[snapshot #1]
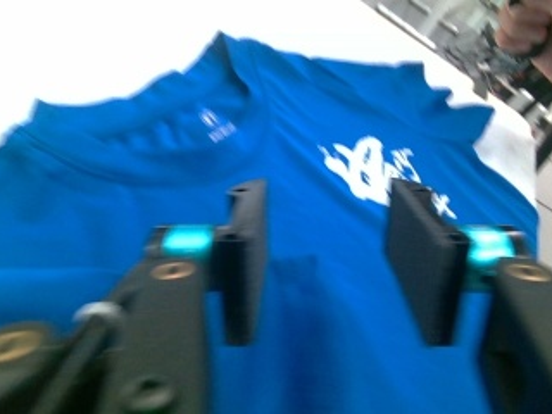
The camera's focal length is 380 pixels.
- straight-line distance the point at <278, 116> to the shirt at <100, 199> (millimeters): 118
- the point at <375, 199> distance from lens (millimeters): 220
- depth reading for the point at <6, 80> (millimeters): 177
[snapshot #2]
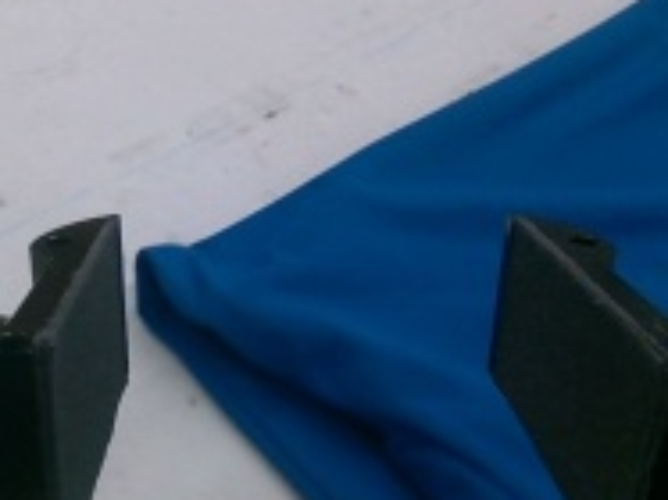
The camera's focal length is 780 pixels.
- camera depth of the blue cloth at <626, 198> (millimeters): 262
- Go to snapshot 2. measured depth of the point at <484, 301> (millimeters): 221
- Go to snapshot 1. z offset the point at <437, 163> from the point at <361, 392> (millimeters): 126
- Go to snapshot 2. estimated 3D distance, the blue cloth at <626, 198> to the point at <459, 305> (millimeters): 80
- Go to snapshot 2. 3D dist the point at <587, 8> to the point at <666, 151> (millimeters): 102
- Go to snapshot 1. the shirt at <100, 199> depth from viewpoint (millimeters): 154
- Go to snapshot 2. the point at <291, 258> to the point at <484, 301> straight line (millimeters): 55
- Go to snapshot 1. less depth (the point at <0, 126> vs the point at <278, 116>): point at <0, 126>
